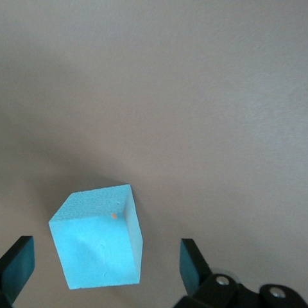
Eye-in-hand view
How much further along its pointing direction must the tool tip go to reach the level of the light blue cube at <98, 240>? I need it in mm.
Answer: Approx. 15 mm
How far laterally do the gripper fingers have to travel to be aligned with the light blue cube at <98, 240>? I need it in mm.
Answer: 8 mm left
